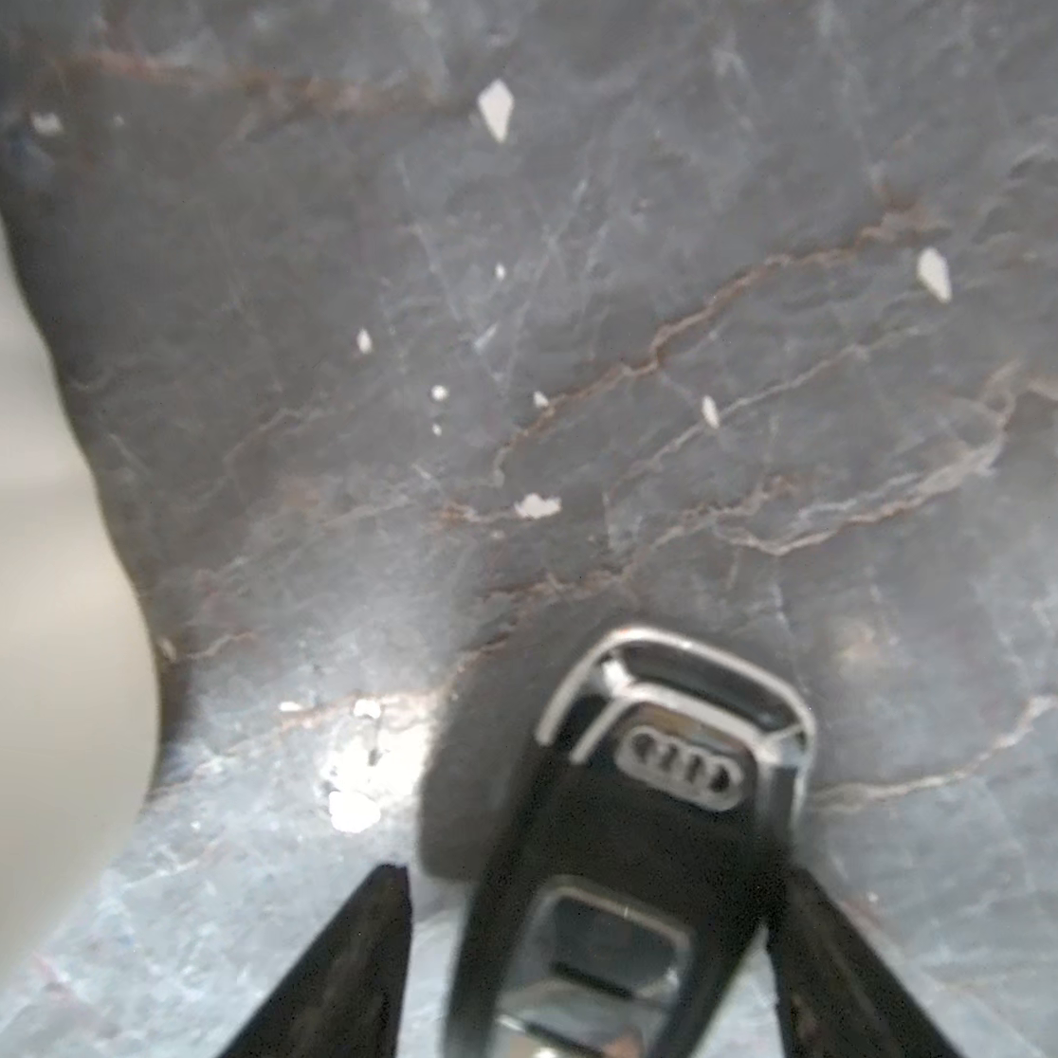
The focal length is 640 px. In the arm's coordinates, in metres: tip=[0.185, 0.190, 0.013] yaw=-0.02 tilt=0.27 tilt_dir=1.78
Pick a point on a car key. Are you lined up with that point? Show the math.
Car key: at (641, 854)
Going straight down, the gripper lands at: (600, 892)
Gap right in the picture ≈ 0.006 m
Gap up in the picture ≈ 0.009 m
Picture right, in the arm's axes = (cos(yaw), sin(yaw)) = (cos(-0.02), sin(-0.02)) = (1.000, -0.020)
Picture up, in the arm's axes = (-sin(yaw), cos(yaw)) = (0.020, 1.000)
Move = gap right × picture right + gap up × picture up = 0.006 × (1.000, -0.020) + 0.009 × (0.020, 1.000) = (0.006, 0.009) m
Goal = tip + move = (0.185, 0.190) + (0.006, 0.009) = (0.191, 0.199) m
Distance to move = √(0.006² + 0.009²) = 0.011 m
Lined up (within 0.02 m)? 0.011 < 0.02, so yes
